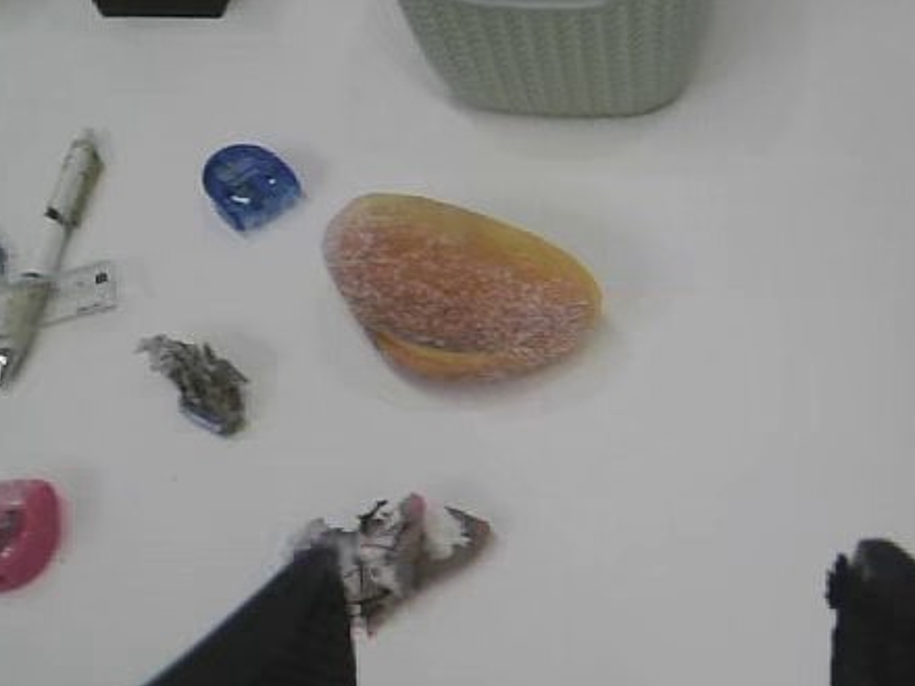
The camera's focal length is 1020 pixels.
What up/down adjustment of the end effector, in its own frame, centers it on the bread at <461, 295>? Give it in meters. down: 0.060 metres
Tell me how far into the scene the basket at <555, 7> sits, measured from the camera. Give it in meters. 0.424 metres
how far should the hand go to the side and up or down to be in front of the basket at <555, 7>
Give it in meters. left: 0.007 metres and up: 0.030 metres
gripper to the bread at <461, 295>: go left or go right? left
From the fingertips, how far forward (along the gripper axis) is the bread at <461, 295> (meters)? 0.252 metres
